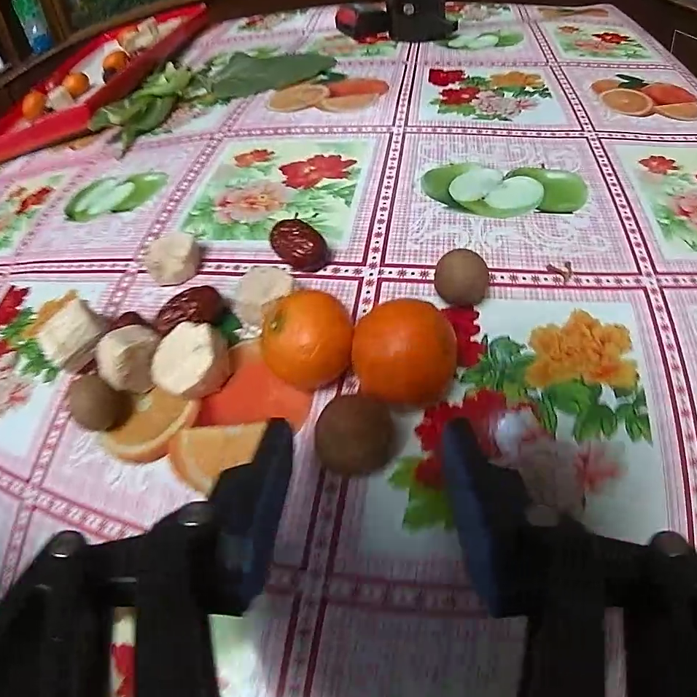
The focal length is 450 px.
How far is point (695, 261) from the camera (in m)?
0.142
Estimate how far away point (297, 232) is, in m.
0.158
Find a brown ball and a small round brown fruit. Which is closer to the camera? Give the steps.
Brown ball: at (356, 428), depth ≈ 11.0 cm
Small round brown fruit: at (462, 273), depth ≈ 13.8 cm
Compare the depths: 11.0 < 13.8
Answer: brown ball
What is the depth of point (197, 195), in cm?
20.5
